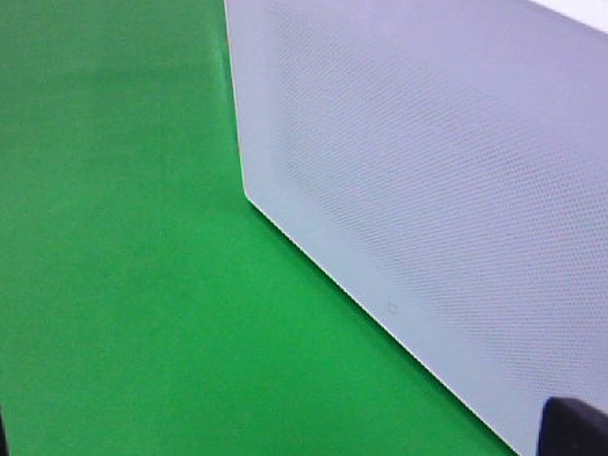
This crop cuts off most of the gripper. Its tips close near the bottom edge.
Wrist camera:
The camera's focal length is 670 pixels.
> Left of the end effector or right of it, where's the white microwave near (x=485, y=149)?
Compared with the jaws, the white microwave near (x=485, y=149) is off to the right.
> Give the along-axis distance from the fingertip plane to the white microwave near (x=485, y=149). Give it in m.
Along the gripper's pointing direction, the white microwave near (x=485, y=149) lies ahead of the fingertips by 0.167 m.
